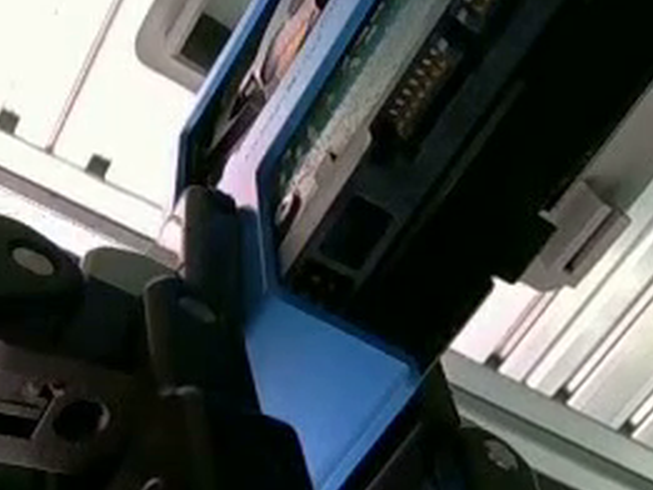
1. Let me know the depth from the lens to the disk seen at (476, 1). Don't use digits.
twelve centimetres
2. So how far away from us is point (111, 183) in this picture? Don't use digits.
forty-one centimetres
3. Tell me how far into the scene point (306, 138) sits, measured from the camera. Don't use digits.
sixteen centimetres
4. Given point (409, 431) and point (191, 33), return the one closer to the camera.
point (409, 431)
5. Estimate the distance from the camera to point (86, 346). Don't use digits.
eleven centimetres
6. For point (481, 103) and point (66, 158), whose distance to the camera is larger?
point (66, 158)
